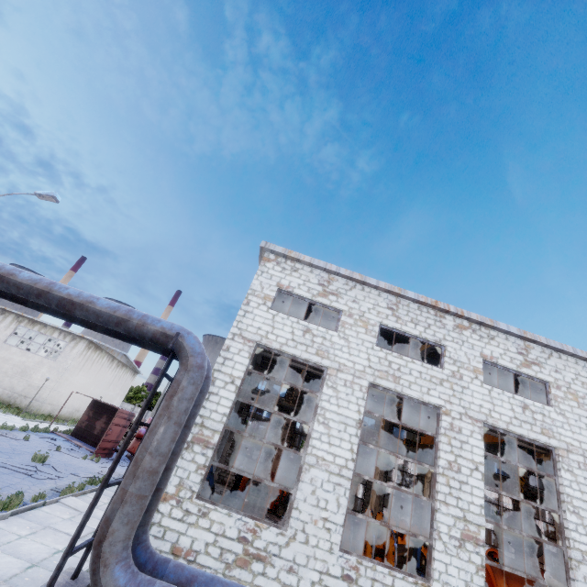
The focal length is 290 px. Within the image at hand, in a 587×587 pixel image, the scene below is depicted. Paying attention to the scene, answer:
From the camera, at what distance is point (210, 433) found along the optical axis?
9.54 metres

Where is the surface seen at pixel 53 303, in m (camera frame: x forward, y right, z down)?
(6.43, -5.25, 0.21)

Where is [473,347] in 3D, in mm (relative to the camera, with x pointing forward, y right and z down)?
(12375, 7599, 2262)

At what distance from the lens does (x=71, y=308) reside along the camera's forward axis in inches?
253

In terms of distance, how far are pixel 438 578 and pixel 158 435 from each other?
9.46 metres

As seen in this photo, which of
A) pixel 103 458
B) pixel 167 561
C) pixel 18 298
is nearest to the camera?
pixel 167 561

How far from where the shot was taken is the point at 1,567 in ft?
19.8

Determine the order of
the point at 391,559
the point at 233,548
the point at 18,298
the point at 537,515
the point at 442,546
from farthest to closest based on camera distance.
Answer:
the point at 537,515
the point at 391,559
the point at 442,546
the point at 233,548
the point at 18,298

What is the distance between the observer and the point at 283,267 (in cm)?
1288

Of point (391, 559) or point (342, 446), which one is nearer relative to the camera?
point (342, 446)

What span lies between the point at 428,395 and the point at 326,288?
18.9ft

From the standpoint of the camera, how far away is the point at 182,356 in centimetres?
625

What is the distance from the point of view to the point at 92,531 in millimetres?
8875

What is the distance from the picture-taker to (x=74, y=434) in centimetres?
2341

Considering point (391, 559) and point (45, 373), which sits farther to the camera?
point (45, 373)

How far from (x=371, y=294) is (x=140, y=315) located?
9.29 m

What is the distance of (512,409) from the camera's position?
37.2 feet

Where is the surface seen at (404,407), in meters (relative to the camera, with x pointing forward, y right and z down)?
(27.44, 10.33, 10.67)

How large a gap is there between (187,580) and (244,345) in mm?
6533

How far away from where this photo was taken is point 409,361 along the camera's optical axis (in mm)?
11664

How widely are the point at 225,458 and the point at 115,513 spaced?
72.1 feet

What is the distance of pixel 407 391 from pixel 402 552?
28.7 ft
